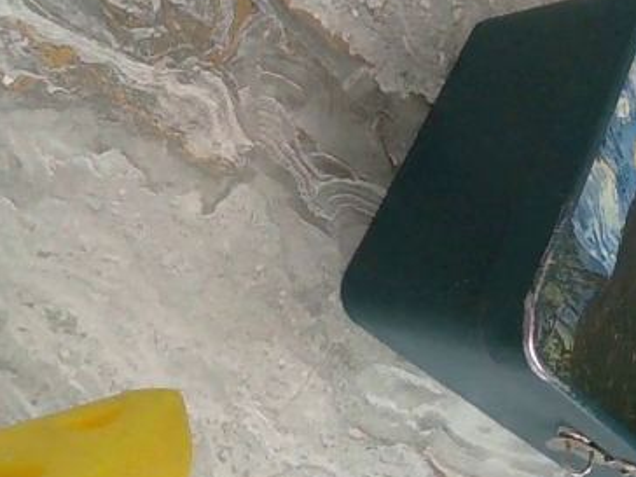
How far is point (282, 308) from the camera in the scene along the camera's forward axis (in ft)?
0.66

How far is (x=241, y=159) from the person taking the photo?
0.632 feet

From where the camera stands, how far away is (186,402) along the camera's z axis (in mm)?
188

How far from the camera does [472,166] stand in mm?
193

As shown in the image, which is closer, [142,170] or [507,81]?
[142,170]

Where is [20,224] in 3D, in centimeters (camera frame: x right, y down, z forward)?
(-6.6, -0.4, 16.3)

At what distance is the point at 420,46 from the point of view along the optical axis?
22.7 cm

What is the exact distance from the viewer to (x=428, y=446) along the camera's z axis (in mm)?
238

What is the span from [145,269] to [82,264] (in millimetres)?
15

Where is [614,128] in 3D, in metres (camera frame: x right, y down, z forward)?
(0.076, -0.028, 0.166)

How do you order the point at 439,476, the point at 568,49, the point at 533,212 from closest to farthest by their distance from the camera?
the point at 533,212
the point at 568,49
the point at 439,476

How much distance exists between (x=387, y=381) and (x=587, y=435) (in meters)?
0.07

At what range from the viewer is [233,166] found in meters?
0.19

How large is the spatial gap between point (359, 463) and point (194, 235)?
9.1 cm

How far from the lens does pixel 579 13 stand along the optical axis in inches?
7.65

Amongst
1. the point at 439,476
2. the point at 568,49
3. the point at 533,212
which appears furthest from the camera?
the point at 439,476

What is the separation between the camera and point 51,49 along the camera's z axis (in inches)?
6.44

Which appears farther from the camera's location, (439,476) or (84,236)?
(439,476)

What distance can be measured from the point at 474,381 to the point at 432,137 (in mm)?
77

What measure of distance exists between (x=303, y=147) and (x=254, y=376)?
0.07 m

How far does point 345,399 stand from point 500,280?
0.08 m

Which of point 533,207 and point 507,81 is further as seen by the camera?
point 507,81

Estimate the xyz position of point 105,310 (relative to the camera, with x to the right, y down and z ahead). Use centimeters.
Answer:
(-5.0, 1.7, 17.5)
